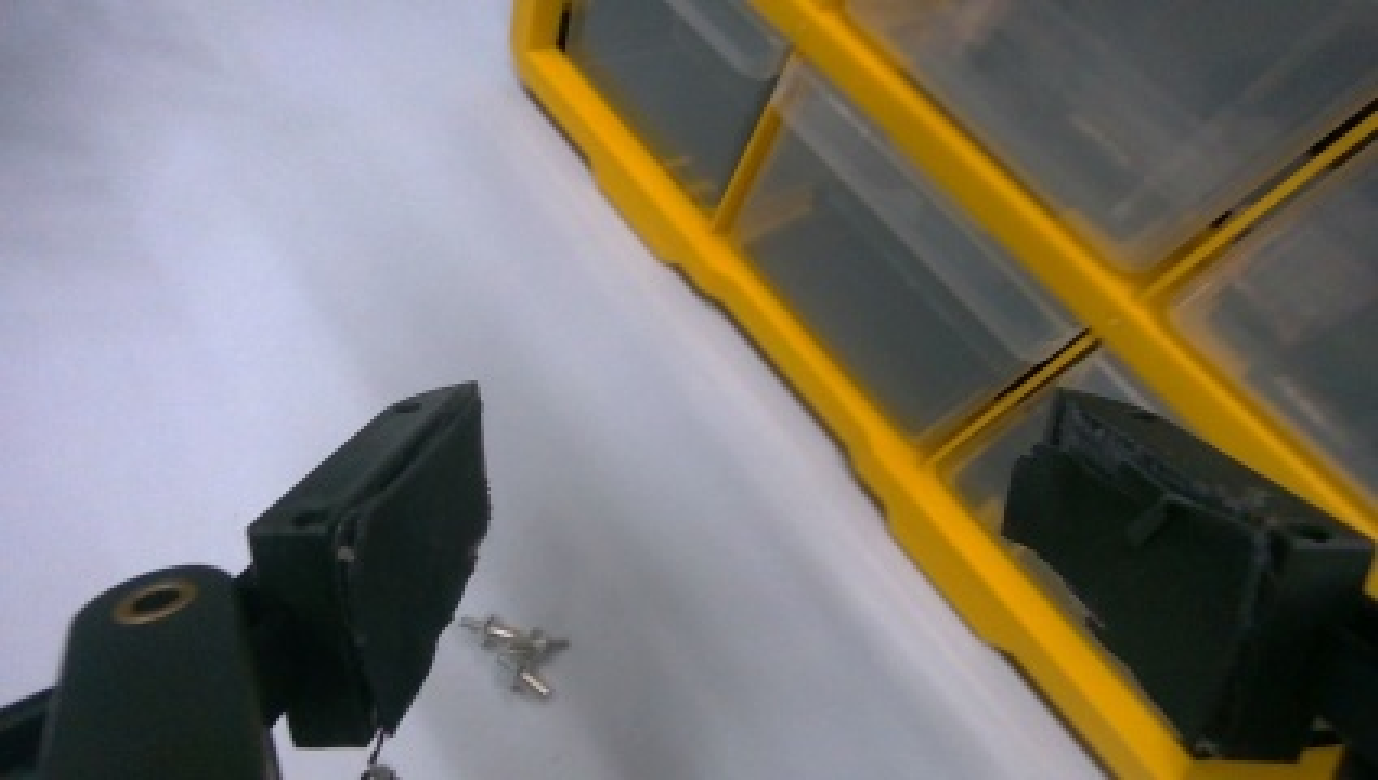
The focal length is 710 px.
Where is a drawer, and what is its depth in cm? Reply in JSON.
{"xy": [901, 284], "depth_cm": 23.0}
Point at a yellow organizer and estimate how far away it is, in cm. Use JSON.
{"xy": [931, 469], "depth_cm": 24.7}
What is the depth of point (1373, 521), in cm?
15.7
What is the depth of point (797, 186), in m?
0.24
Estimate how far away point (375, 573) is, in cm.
6.9
